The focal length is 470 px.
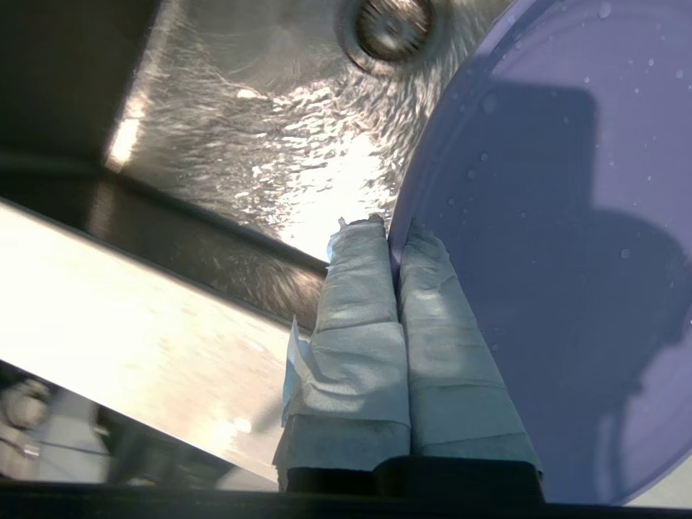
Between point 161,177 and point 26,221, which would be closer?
point 26,221

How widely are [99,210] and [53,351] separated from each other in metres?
0.136

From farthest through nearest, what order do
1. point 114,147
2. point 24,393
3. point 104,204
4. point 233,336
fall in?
point 24,393 → point 114,147 → point 104,204 → point 233,336

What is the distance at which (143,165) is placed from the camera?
51.2cm

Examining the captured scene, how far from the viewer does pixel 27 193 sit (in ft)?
1.106

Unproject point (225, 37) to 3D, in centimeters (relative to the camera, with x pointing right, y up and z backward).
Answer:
(-13.1, 24.0, -50.0)

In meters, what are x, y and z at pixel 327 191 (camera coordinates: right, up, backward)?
(-0.020, 0.074, -0.505)

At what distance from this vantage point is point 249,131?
50.7 cm

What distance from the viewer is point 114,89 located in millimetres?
478

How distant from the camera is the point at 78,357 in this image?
0.305m

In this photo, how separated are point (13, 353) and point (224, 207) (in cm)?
25.3

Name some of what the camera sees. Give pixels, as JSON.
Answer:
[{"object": "plate", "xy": [601, 253]}]

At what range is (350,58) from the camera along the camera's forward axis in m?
0.495

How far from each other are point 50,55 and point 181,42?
14.8 cm

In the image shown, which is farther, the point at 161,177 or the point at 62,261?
the point at 161,177

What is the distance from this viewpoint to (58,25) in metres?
0.384

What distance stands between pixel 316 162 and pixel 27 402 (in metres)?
1.045

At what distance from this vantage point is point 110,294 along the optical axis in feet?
0.986
